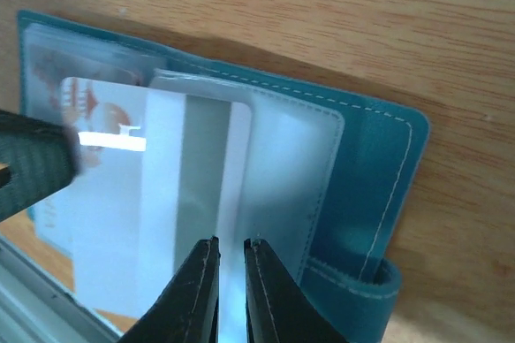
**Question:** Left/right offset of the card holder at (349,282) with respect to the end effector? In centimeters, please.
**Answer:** 3.0 centimetres right

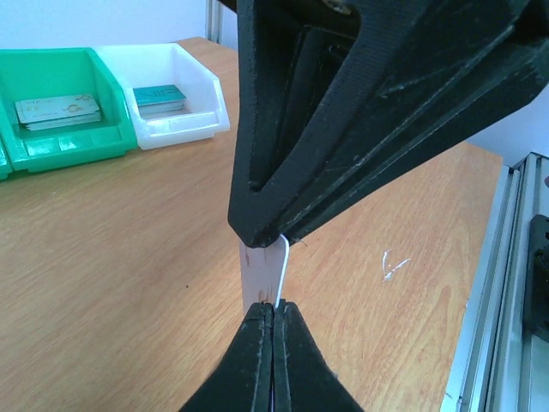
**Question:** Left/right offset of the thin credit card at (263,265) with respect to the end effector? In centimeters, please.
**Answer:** 0.3 centimetres left

